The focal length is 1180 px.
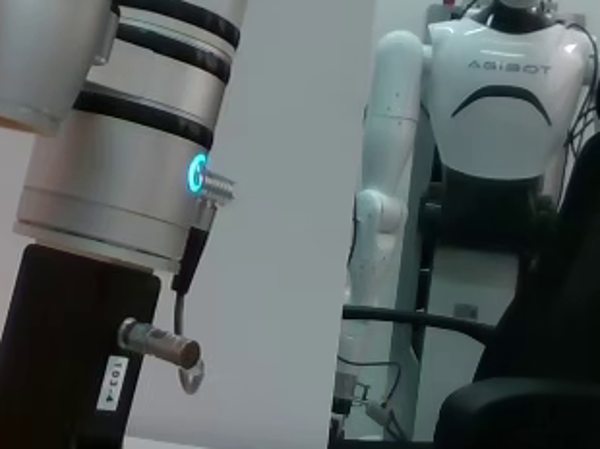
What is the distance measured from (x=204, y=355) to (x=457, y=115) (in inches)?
62.91

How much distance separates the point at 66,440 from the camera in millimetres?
342

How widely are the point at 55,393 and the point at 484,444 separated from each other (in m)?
1.09

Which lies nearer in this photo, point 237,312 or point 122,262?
point 122,262

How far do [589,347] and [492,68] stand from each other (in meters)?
0.67

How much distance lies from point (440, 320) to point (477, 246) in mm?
478

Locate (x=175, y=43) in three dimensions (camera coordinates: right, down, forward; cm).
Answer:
(-3.8, -5.5, 35.6)

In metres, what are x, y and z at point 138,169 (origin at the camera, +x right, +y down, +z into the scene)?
(-0.048, -0.017, 0.351)

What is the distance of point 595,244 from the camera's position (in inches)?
74.32

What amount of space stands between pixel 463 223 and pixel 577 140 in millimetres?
271

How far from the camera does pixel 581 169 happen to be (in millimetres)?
1963

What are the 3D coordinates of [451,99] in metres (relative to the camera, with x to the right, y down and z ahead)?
(0.290, -0.240, 2.312)

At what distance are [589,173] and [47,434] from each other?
169.8 centimetres

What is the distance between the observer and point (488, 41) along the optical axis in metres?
2.28

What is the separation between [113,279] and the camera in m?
0.35

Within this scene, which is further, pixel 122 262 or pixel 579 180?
pixel 579 180

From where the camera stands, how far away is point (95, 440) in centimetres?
34.9

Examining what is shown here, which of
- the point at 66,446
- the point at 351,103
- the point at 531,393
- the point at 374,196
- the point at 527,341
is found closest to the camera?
the point at 66,446

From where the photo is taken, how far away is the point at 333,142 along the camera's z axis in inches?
30.49

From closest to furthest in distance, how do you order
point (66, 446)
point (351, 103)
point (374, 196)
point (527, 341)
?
1. point (66, 446)
2. point (351, 103)
3. point (527, 341)
4. point (374, 196)

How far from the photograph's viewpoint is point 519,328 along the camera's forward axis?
1.93 meters

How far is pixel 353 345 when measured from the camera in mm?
2481

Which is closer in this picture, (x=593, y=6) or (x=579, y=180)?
(x=579, y=180)
